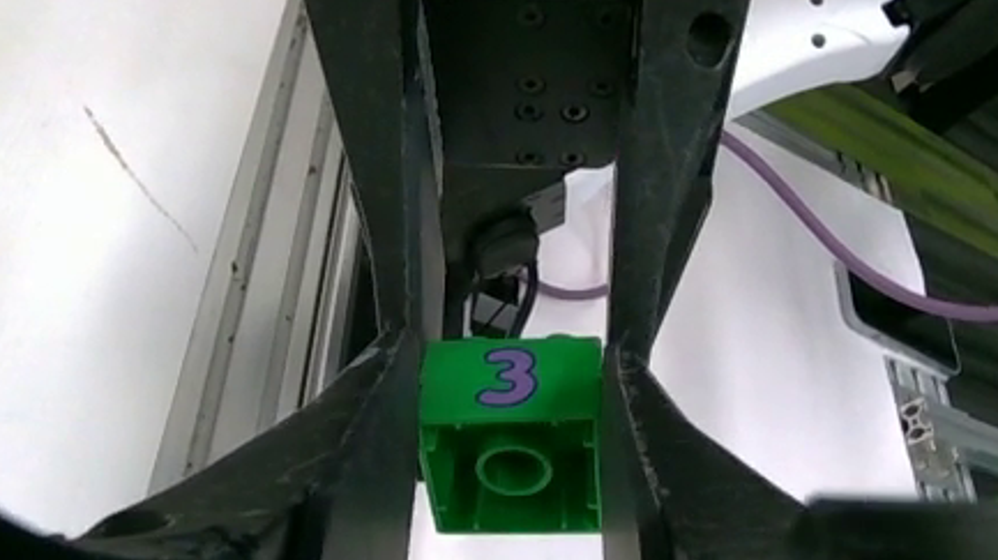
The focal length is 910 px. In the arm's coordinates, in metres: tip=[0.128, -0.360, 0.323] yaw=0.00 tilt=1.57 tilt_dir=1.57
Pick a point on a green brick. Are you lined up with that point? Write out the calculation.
Green brick: pixel (508, 406)
Where the gripper would land if lowered straight down: (502, 371)
Offset right in the picture ≈ 0.002 m
Offset up in the picture ≈ -0.006 m
Picture right, in the arm's axes = (cos(yaw), sin(yaw)) = (cos(0.00), sin(0.00)) = (1.000, 0.000)
Picture up, in the arm's axes = (-sin(yaw), cos(yaw)) = (0.000, 1.000)
Move = offset right × picture right + offset up × picture up = 0.002 × (1.000, 0.000) + (-0.006) × (0.000, 1.000) = (0.002, -0.006) m
Target = tip + move = (0.128, -0.360) + (0.002, -0.006) = (0.130, -0.366) m
Distance to move = √(0.002² + (-0.006)²) = 0.006 m
Lined up (within 0.02 m)? 0.006 < 0.02, so yes
